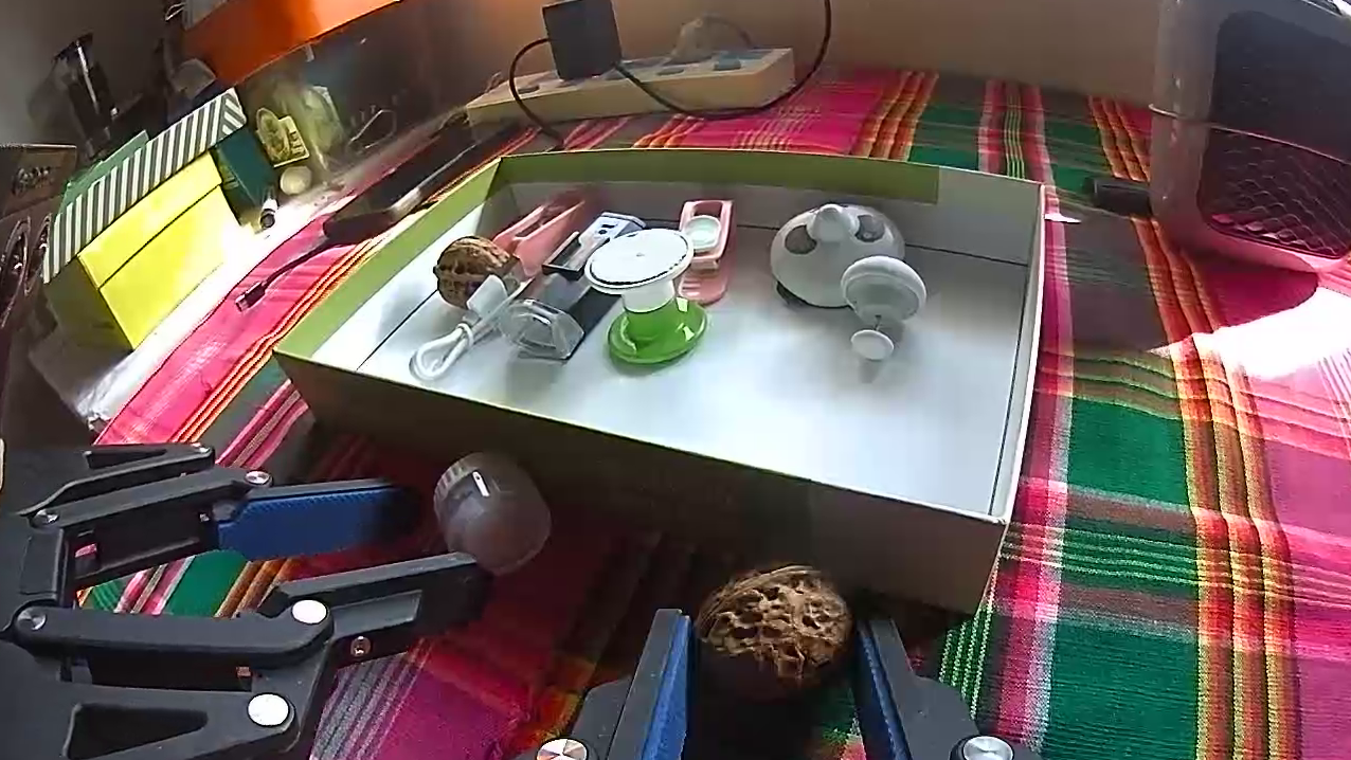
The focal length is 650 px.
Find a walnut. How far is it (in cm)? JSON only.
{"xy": [772, 633], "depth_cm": 10.9}
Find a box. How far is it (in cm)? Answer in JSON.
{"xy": [919, 504], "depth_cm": 11.6}
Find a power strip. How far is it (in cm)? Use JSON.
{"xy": [737, 78], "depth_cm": 36.2}
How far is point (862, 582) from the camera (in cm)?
14.1
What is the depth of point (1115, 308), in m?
0.204
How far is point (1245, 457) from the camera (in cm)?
15.5
